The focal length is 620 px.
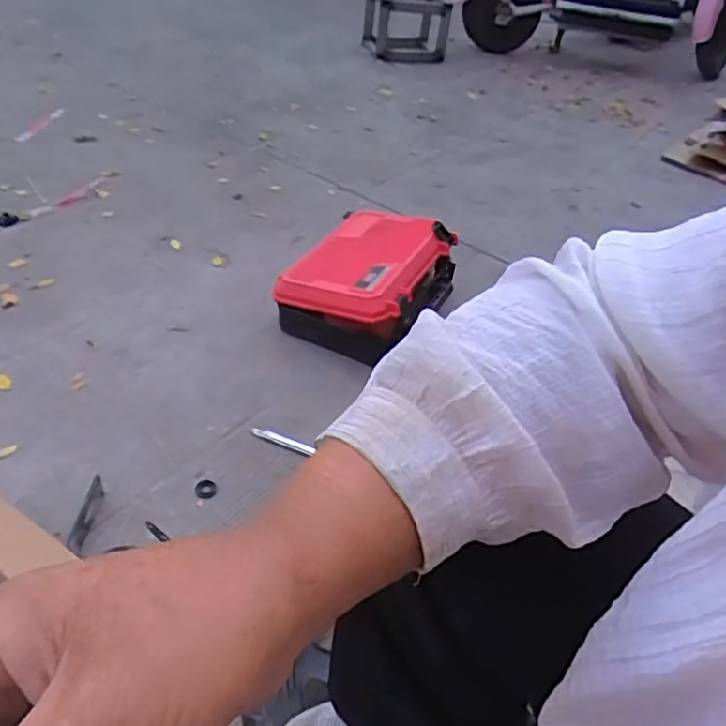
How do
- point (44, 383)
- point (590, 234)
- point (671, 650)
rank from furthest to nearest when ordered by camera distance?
1. point (590, 234)
2. point (44, 383)
3. point (671, 650)

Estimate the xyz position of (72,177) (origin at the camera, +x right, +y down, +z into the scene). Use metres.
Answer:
(-0.745, -0.476, 1.594)

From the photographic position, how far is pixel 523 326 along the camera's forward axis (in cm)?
27.4

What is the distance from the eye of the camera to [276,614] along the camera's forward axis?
0.619ft

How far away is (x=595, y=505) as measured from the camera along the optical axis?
28.0 centimetres

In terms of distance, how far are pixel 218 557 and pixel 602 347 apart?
178 millimetres

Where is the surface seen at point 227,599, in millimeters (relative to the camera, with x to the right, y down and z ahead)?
(-40, 69, 182)

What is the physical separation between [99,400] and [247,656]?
36.84 inches

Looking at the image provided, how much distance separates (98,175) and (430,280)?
928mm

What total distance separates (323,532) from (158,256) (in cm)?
127.3

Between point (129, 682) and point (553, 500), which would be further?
point (553, 500)

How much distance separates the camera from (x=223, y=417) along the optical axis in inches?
41.08

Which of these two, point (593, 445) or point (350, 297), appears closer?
point (593, 445)

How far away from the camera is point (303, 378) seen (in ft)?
3.67

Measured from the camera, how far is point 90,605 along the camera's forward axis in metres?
0.17

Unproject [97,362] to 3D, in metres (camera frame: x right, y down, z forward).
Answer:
(-0.469, -0.001, 1.098)

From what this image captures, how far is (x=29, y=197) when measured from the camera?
1.53 metres

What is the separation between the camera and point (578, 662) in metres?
0.30

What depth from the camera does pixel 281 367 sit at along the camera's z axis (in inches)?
44.33

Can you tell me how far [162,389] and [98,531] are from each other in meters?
0.30

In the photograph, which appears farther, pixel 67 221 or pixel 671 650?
pixel 67 221

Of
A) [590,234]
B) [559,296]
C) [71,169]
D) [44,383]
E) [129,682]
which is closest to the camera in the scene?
[129,682]

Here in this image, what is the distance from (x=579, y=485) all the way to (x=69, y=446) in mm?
860
